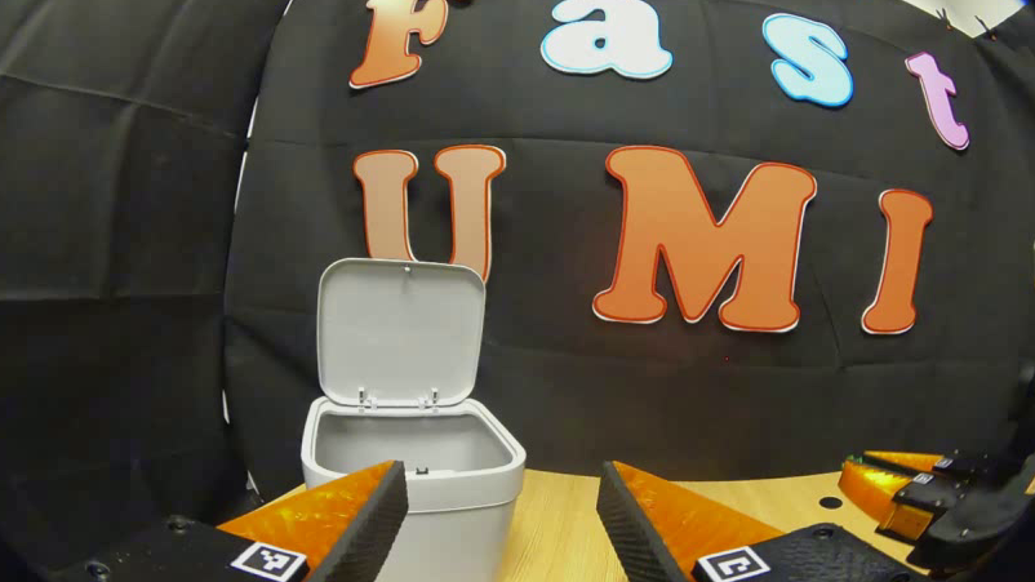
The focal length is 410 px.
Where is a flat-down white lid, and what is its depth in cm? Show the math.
Location: (401, 306)
Edges: (317, 329), (481, 339)
Size in the image = √((481 - 317)² + (339 - 329)²) = 164 px
Actual size ≈ 21.2 cm
Distance = focal length × actual size / size in the image = 410 × 21.2 / 164 = 53.0 cm
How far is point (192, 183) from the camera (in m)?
0.688
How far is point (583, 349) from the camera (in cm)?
71.0
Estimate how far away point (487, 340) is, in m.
0.749
